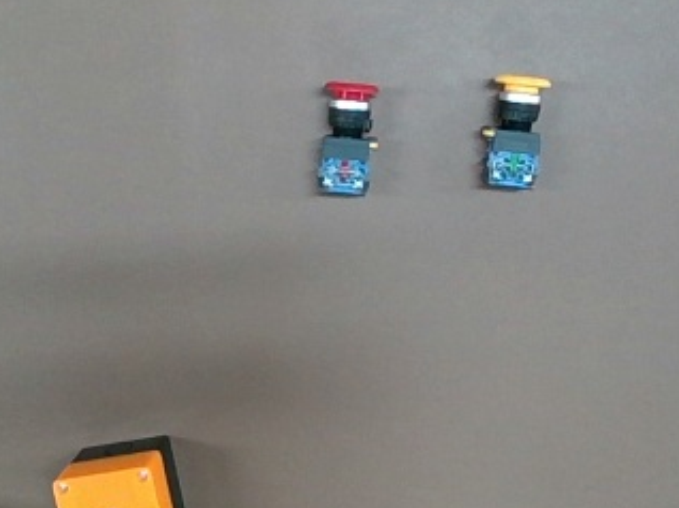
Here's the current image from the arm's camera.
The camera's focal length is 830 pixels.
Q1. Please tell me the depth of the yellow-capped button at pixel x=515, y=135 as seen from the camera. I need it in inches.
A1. 22.5 in

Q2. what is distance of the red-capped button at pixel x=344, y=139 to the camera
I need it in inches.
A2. 22.6 in

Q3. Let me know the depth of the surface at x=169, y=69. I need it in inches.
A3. 23.3 in

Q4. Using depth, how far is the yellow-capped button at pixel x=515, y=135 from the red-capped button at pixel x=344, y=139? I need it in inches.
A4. 4.6 in

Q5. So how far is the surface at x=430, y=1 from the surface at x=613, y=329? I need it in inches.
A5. 10.9 in

